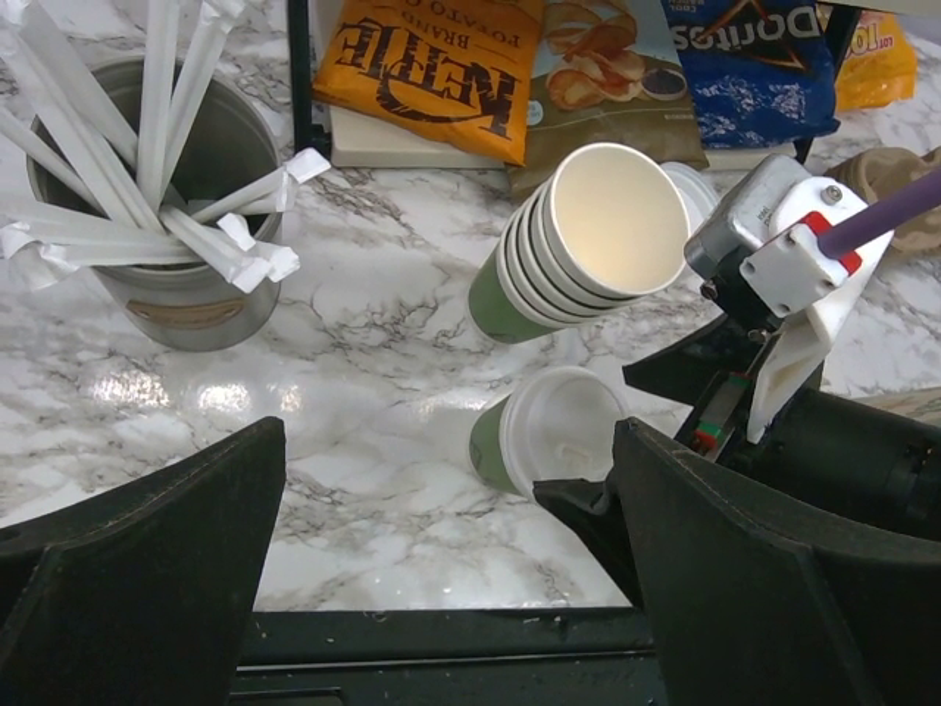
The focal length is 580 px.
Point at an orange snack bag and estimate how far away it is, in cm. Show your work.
Pixel: (435, 66)
Edge pixels: (325, 55), (529, 82)
Size in pixels = sqrt((529 - 325)**2 + (82 - 55)**2) = 206 px
True size ~ 15.6 cm
Depth = focal length * true size / size in pixels = 580 * 15.6 / 206 = 43.9 cm
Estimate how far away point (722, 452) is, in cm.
18.7
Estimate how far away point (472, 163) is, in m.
0.471
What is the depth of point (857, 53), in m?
0.612
